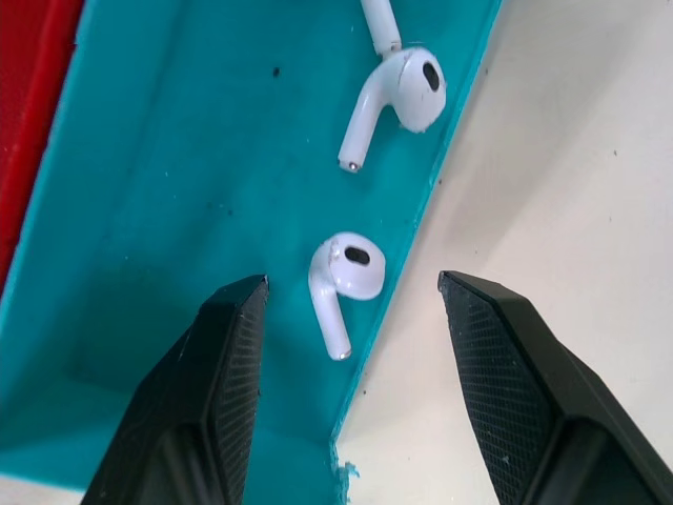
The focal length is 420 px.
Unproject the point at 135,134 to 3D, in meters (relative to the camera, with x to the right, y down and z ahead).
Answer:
(-0.048, -0.029, 0.103)

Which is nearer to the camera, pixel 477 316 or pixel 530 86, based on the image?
pixel 477 316

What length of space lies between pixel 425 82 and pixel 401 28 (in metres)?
0.019

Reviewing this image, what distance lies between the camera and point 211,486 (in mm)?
63

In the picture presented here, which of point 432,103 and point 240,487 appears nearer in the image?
point 240,487

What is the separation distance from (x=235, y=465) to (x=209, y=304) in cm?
3.0

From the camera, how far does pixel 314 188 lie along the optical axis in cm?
11.4

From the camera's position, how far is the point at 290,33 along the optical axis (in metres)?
0.107

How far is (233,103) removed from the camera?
0.108 m

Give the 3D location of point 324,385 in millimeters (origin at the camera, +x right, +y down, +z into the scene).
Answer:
(-2, 40, 123)

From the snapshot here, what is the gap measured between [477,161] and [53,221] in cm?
11.1

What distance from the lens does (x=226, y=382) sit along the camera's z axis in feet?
0.215

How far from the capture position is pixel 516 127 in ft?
0.413

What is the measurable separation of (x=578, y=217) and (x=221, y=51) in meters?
0.119

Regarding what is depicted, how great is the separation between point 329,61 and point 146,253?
0.071 m

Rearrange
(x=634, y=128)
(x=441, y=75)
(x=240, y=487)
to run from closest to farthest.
(x=240, y=487)
(x=441, y=75)
(x=634, y=128)

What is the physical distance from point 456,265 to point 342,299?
38 mm

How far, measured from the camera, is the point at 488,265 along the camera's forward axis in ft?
0.431

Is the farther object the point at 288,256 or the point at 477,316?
the point at 288,256

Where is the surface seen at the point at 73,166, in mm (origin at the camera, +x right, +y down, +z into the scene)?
(-50, -16, 80)

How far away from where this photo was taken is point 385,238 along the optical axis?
0.386 feet

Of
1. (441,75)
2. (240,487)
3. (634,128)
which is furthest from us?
(634,128)

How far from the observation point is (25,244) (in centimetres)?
7.5
